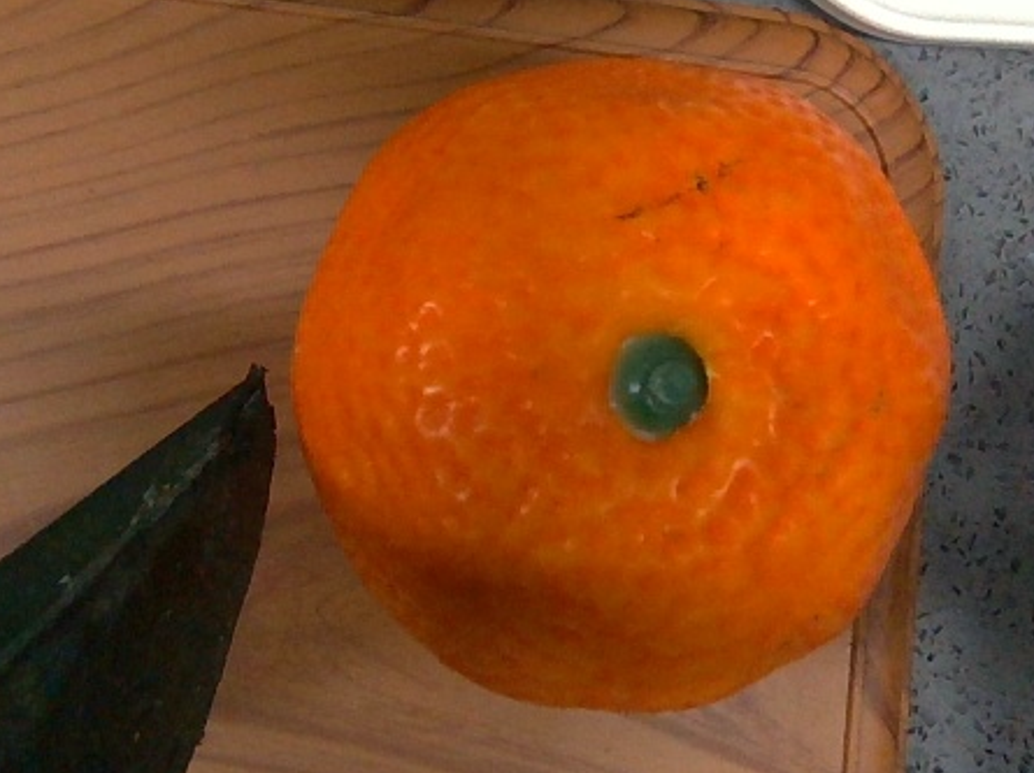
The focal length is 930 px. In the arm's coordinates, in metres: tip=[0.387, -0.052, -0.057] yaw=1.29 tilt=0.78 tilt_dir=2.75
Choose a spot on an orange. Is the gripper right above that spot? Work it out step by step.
Orange: pixel (614, 379)
Going straight down, the gripper lands at: (659, 419)
Gap right in the image ≈ -0.009 m
Gap up in the image ≈ 0.002 m
Image right, in the arm's axes = (cos(yaw), sin(yaw)) = (cos(1.29), sin(1.29)) = (0.277, 0.961)
Image up, in the arm's axes = (-sin(yaw), cos(yaw)) = (-0.961, 0.277)
Move = gap right × image right + gap up × image up = -0.009 × (0.277, 0.961) + 0.002 × (-0.961, 0.277) = (-0.004, -0.008) m
Goal = tip + move = (0.387, -0.052) + (-0.004, -0.008) = (0.383, -0.060) m
Distance to move = √((-0.004)² + (-0.008)²) = 0.009 m
Lined up (within 0.02 m)? 0.009 < 0.02, so yes
